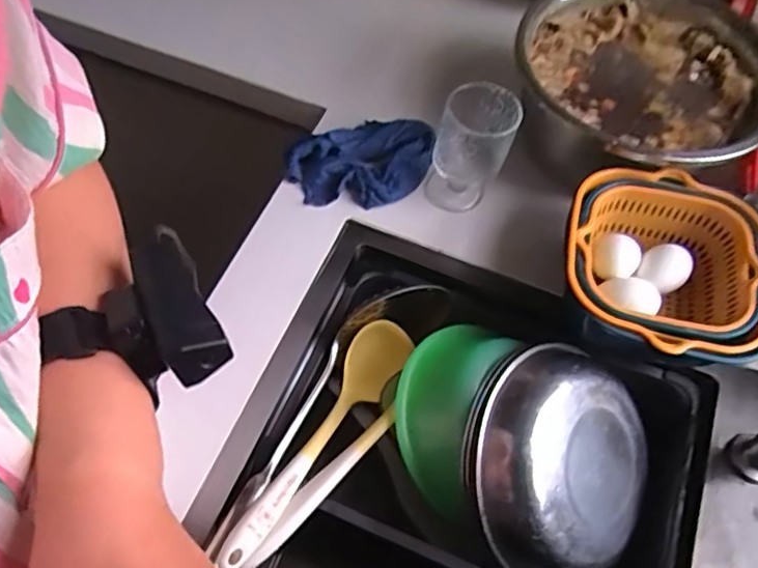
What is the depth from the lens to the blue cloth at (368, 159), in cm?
64.1
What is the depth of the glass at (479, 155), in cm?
60.6
